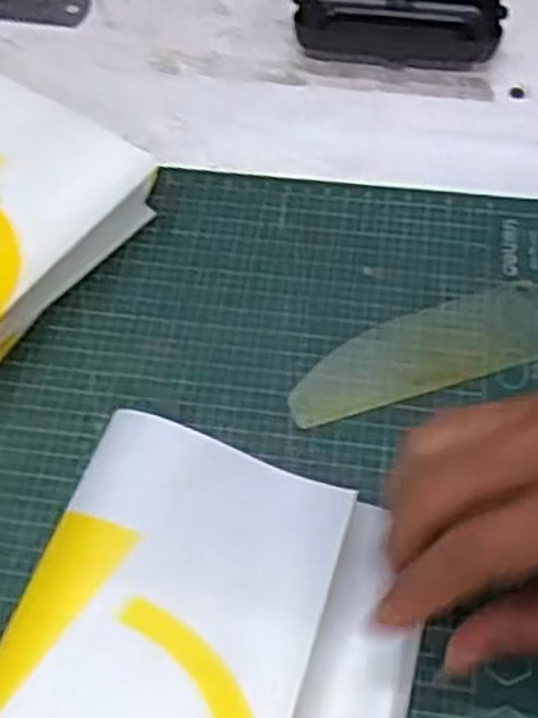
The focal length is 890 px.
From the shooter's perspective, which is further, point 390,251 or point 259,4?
point 259,4

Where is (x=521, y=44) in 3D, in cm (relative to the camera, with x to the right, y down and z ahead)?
(14.5, -18.1, 50.1)

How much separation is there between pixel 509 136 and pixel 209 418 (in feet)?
0.734

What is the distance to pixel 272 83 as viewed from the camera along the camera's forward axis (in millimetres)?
493

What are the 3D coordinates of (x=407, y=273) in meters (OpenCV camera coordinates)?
(0.066, -0.041, 0.421)

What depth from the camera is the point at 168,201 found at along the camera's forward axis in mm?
453

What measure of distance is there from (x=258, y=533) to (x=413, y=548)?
5.4 centimetres

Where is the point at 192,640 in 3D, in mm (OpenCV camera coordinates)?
(-25, 91, 297)

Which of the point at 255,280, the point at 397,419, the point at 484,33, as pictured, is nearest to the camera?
the point at 397,419

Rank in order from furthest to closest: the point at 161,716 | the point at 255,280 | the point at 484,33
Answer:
the point at 484,33 > the point at 255,280 > the point at 161,716

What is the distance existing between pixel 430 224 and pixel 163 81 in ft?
0.583

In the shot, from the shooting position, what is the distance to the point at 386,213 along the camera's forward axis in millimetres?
438

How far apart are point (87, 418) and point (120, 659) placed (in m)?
0.129

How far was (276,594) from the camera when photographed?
304 mm

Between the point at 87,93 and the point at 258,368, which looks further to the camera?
the point at 87,93

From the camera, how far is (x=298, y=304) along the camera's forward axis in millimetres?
418

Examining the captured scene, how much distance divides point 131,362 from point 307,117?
0.172 meters

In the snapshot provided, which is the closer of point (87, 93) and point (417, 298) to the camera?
point (417, 298)

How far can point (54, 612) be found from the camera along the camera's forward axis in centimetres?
29.5

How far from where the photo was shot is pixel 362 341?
15.96 inches

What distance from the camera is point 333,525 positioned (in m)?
0.312

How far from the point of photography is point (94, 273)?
17.02 inches

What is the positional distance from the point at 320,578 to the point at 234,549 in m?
0.031
